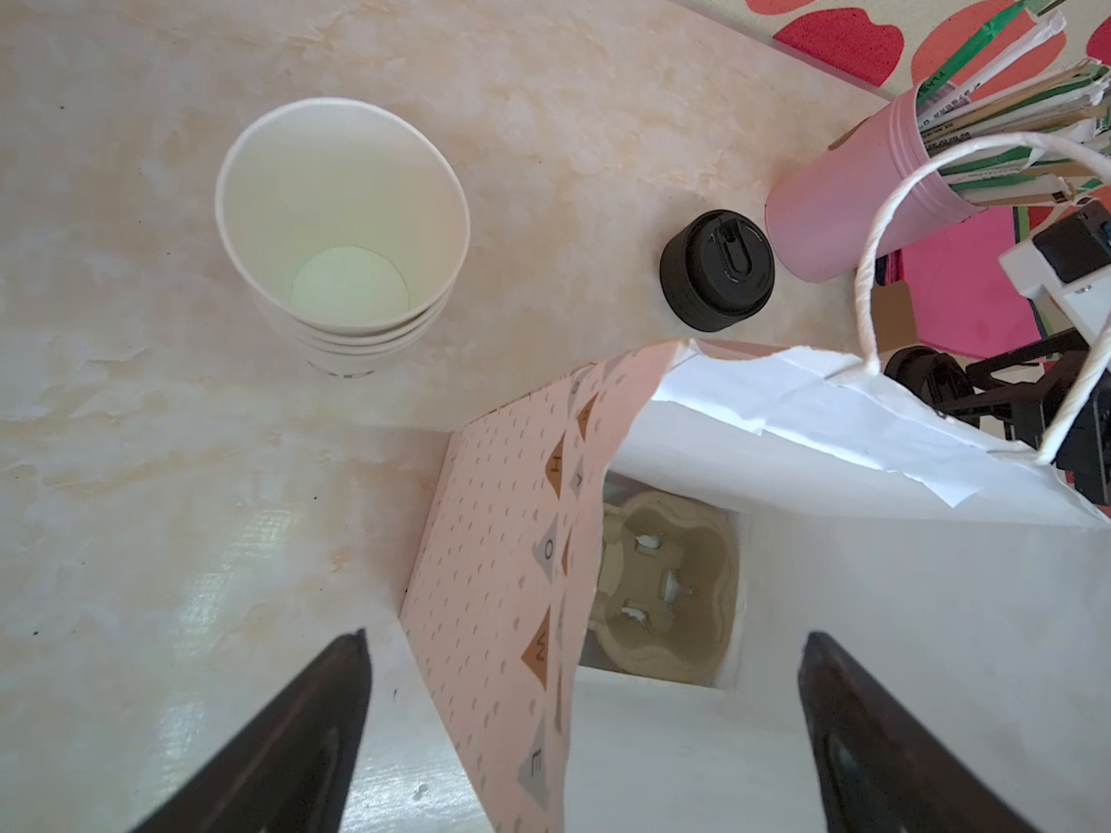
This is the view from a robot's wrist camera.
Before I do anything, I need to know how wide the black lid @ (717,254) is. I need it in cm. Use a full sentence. A gripper closing on the black lid @ (717,254) needs an opening of about 9.0 cm.
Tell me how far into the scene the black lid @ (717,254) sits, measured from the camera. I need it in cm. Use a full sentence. In camera coordinates, the black lid @ (717,254) has a depth of 40.6 cm.
